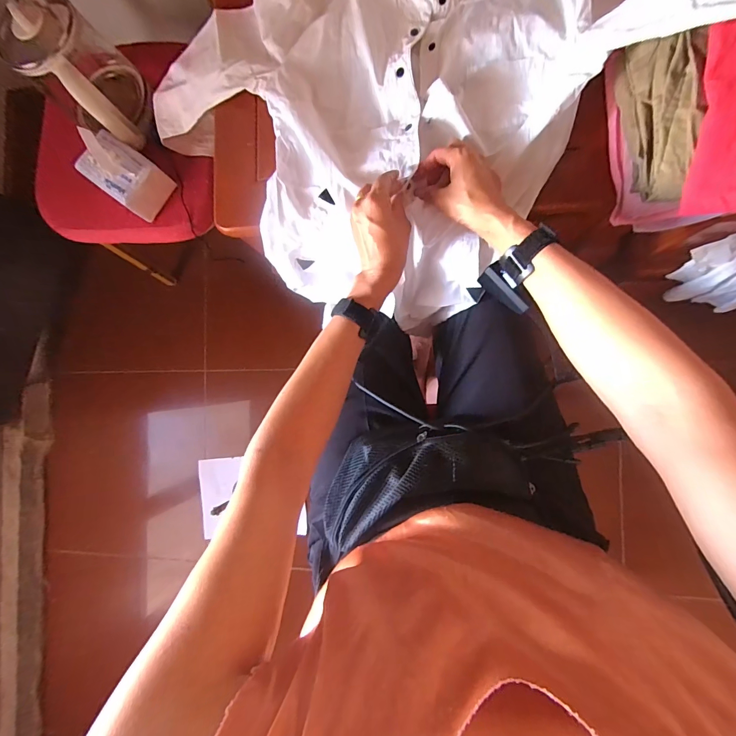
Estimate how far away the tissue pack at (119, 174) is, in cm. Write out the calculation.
Opposite edges: (77, 127), (170, 196)
Real size ≈ 20.7 cm
Size in the image = √((170 - 77)² + (196 - 127)²) = 116 px
Focal length ≈ 370 px
Depth = focal length × real size / size in the image = 370 × 20.7 / 116 = 66.0 cm
